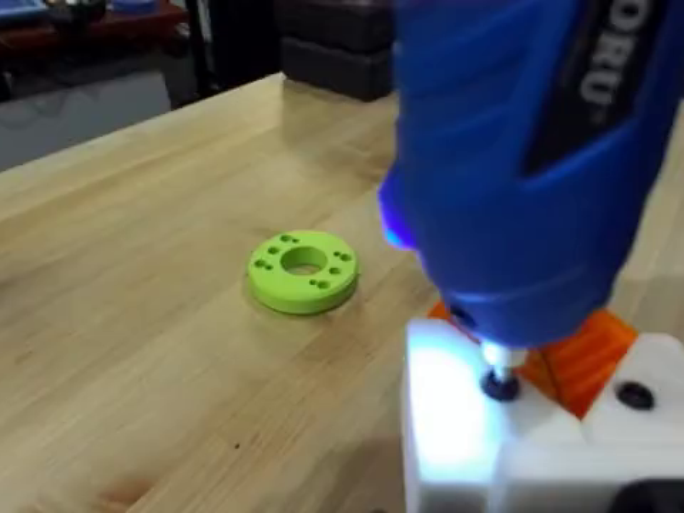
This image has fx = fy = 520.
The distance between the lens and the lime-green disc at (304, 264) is 44.4 cm.
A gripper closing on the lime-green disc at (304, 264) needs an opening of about 8.5 cm.
